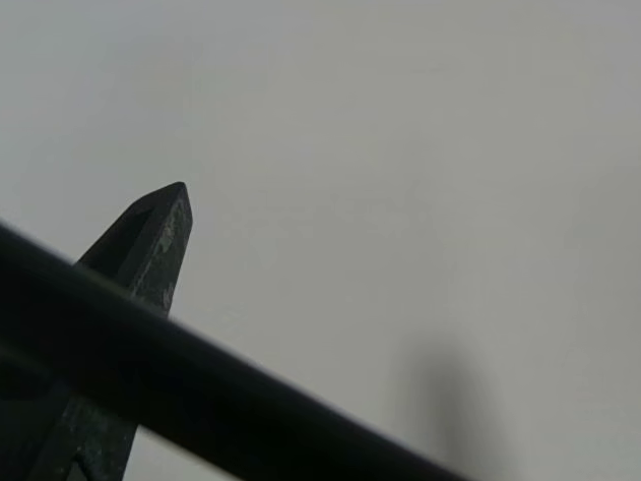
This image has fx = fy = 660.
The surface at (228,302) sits 22.0cm from the camera.
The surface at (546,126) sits 26.4cm from the camera.
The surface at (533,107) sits 27.5cm from the camera.
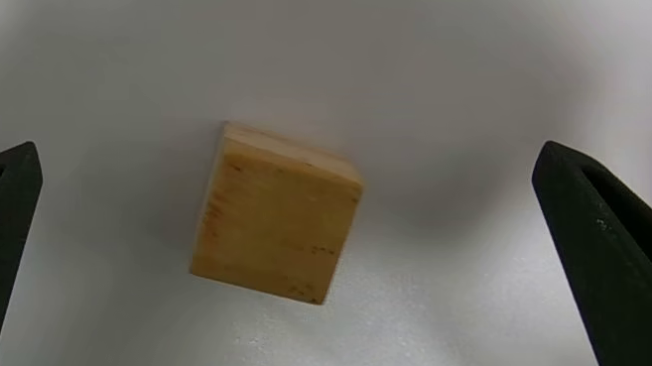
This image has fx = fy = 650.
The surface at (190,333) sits 14.1cm from the camera.
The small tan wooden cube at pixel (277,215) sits 11.2cm from the camera.
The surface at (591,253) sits 10.5cm from the camera.
